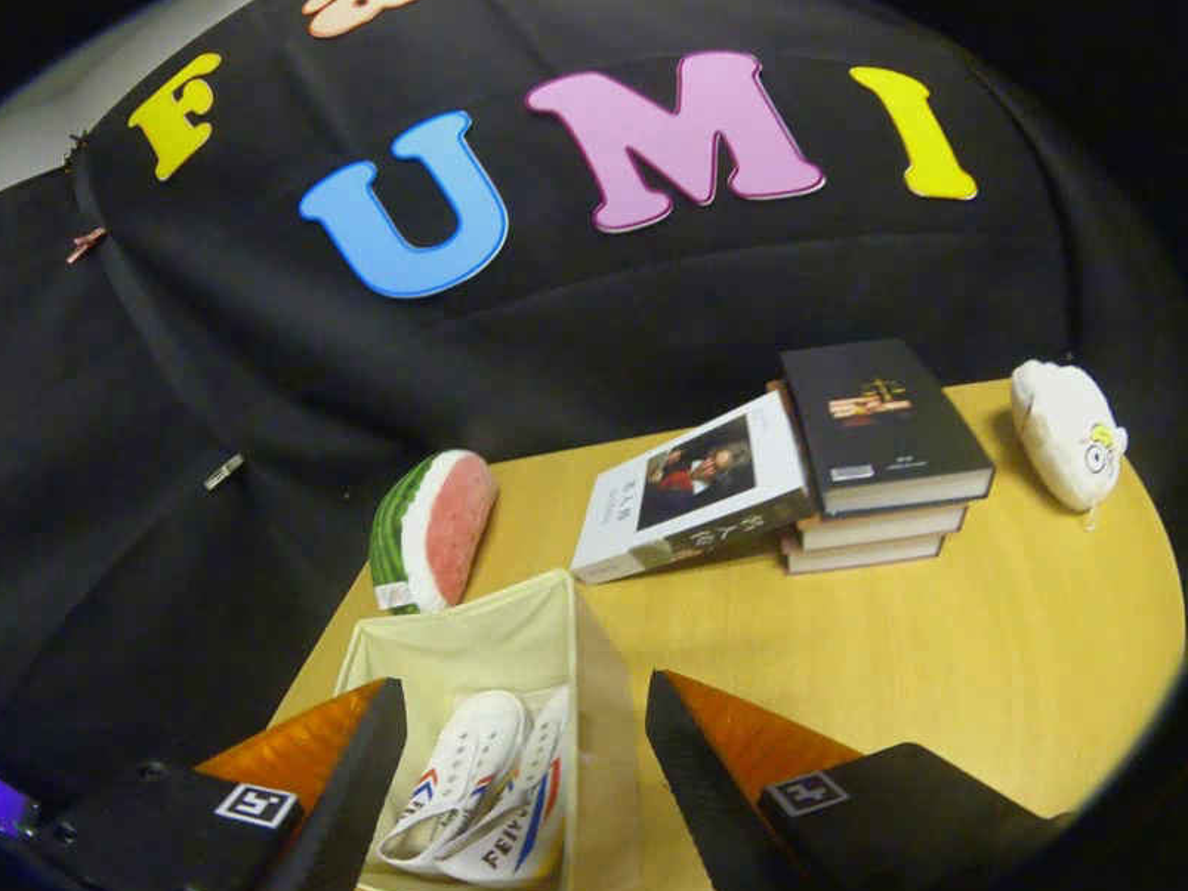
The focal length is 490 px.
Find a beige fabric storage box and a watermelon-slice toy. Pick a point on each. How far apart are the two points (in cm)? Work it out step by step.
Beige fabric storage box: at (591, 681), depth ≈ 29.4 cm
Watermelon-slice toy: at (434, 529), depth ≈ 59.2 cm
Gap in the image plane ≈ 18.1 cm
Depth gap = 59.2 - 29.4 = 29.8 cm
Distance = √(gap in the image plane² + depth gap²) = √(18.1² + 29.8²) = 34.9 cm
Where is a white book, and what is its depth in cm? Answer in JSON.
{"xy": [693, 505], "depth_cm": 45.5}
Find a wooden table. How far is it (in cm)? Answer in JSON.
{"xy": [901, 650], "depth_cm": 30.1}
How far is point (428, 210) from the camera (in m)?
0.62
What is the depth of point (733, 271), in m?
0.60
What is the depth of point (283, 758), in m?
0.09
